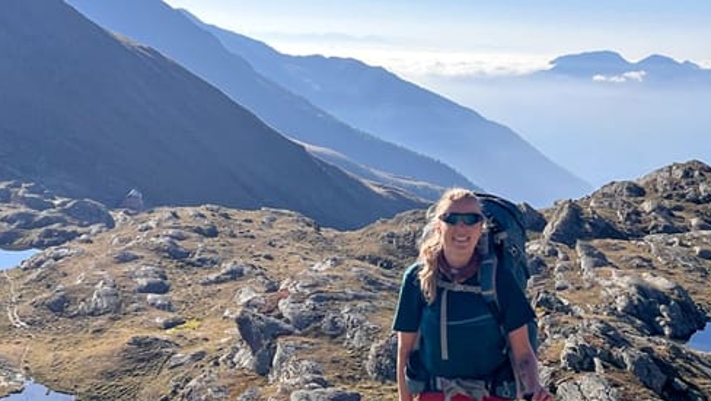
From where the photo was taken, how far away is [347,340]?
78.6 m

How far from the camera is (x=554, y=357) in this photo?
5773 cm

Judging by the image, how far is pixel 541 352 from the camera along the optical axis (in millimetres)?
61781

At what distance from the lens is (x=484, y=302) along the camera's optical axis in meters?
11.4

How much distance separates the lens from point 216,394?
74398mm

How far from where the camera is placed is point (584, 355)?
5421cm

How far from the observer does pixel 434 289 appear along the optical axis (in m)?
11.6

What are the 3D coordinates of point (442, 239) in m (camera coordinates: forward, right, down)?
(11.41, 1.29, 0.65)

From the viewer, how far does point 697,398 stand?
5079 cm

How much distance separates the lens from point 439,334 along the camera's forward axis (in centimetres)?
1129
